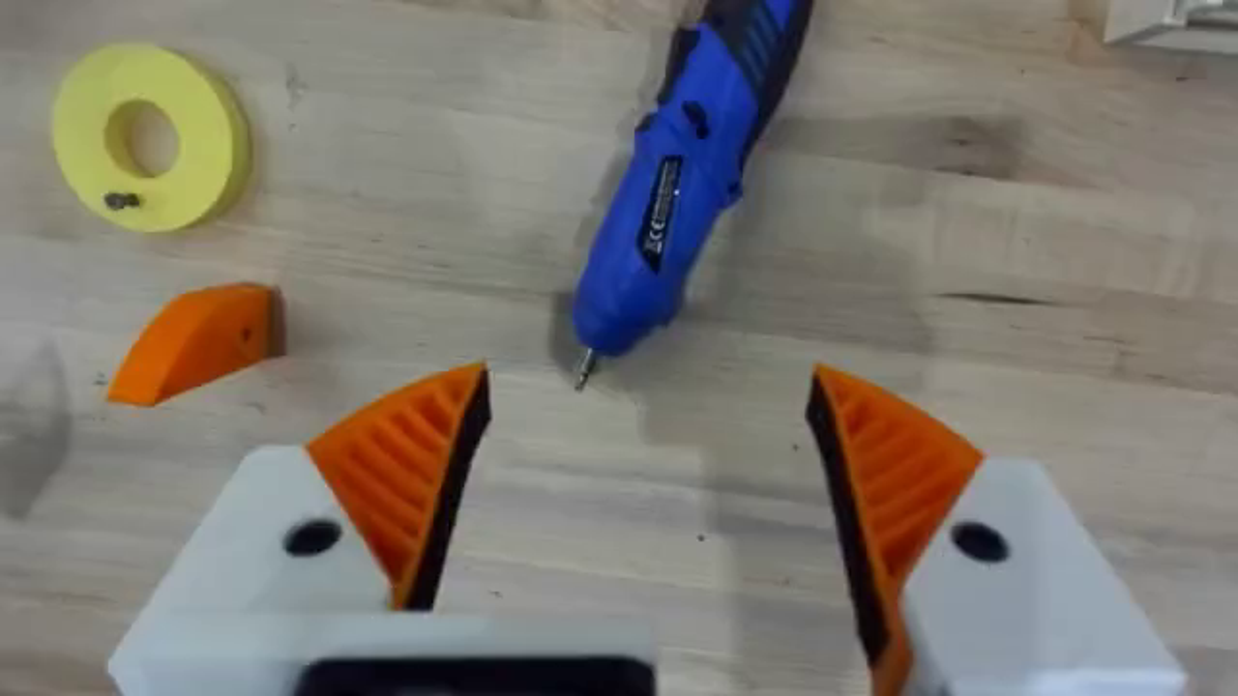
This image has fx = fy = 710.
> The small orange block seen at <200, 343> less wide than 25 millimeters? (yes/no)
No.
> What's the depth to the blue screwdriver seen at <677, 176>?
Roughly 312 millimeters.
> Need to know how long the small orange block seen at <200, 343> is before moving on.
Roughly 88 millimeters.
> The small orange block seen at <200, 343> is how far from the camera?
Roughly 314 millimeters.
